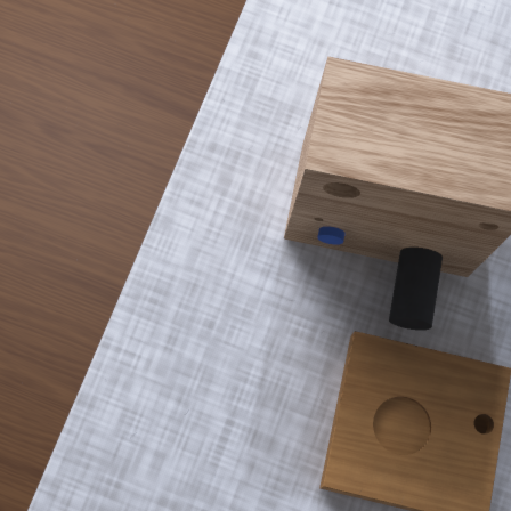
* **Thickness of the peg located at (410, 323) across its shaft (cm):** 2.9
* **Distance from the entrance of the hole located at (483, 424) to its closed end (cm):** 1.6
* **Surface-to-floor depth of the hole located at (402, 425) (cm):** 0.4
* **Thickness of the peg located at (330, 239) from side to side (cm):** 1.8
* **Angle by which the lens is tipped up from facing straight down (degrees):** 17
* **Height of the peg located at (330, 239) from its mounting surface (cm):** 0.6
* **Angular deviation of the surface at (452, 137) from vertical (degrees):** 90
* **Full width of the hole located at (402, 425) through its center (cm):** 3.9
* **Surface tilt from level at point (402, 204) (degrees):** 90
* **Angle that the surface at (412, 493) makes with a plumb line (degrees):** 90
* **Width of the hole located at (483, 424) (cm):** 1.3
